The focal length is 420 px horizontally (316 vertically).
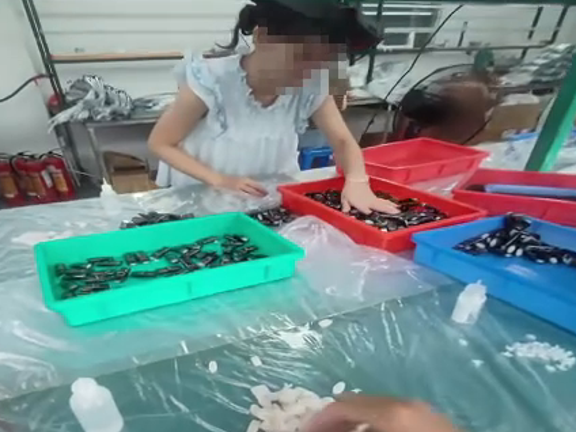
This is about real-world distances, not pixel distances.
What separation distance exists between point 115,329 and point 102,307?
0.04 meters

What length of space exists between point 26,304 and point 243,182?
25.24 inches

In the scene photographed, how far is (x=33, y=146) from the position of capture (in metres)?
2.89

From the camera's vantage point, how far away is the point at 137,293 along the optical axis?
1.779 feet

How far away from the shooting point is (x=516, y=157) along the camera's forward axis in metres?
1.37

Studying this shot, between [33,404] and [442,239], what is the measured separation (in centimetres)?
66.1

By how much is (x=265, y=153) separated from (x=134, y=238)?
1.734ft

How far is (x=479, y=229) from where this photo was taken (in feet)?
2.58

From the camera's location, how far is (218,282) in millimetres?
597

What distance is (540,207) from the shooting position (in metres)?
0.93

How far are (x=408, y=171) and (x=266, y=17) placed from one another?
0.54 m

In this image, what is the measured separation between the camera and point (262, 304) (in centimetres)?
58.6

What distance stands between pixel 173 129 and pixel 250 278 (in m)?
0.59

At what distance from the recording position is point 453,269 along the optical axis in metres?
0.68

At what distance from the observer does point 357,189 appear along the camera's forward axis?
0.96 metres

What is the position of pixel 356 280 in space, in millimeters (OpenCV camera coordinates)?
(94, 119, 588)

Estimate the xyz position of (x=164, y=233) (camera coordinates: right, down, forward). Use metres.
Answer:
(-0.238, 0.045, 0.811)

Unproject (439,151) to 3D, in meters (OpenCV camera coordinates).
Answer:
(0.430, -0.228, 1.359)
